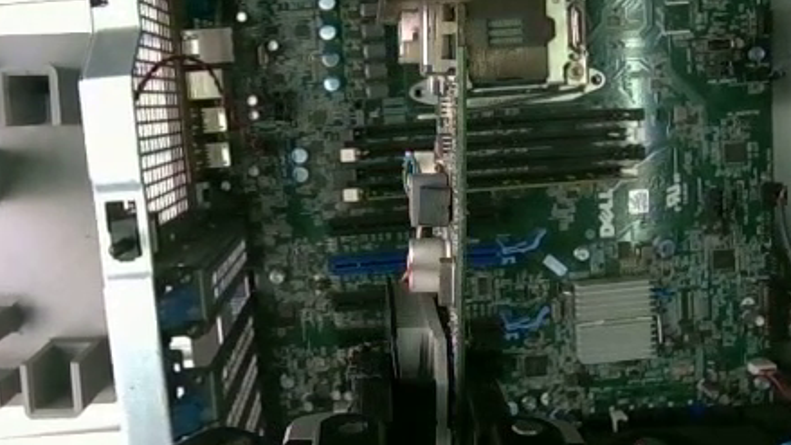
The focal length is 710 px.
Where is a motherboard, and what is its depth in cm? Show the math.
Pixel: (613, 215)
Edge pixels: (199, 155), (769, 133)
Size in the image = √((769 - 199)² + (155 - 133)²) = 570 px
Physical size ≈ 30.2 cm
Distance = focal length × physical size / size in the image = 710 × 30.2 / 570 = 37.6 cm
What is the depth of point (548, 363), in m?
0.390
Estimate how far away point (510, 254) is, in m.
0.381
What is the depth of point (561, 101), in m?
0.375
